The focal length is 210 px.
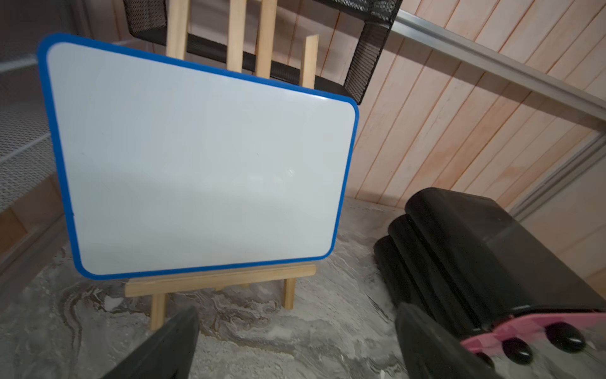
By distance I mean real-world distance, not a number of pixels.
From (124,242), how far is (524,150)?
0.894 meters

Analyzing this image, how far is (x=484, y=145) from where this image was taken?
0.570 metres

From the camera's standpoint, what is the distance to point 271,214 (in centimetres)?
24.5

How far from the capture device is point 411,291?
345 mm

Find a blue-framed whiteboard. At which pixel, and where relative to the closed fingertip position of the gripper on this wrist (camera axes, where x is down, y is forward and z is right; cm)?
[197, 157], offset (-8.1, 10.2, -9.4)

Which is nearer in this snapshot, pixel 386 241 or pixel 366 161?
pixel 386 241

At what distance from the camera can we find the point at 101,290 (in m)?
0.278

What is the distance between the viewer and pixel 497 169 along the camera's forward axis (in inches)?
24.36

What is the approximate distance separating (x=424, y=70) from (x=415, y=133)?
135 millimetres

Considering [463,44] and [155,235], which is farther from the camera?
[463,44]

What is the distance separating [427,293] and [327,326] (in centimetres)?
15.7

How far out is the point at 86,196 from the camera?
0.175 m

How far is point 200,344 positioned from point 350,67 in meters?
0.464

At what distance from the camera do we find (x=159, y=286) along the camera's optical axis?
223mm

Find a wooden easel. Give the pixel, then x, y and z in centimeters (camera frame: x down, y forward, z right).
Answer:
(219,282), at (9.7, 24.6, -9.1)

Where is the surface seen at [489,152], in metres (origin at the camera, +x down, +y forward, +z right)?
(-0.104, 0.585, 0.530)

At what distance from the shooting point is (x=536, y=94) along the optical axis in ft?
1.627

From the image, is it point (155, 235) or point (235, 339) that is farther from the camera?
point (235, 339)

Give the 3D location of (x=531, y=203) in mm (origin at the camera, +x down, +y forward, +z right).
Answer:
(30, 671, 743)
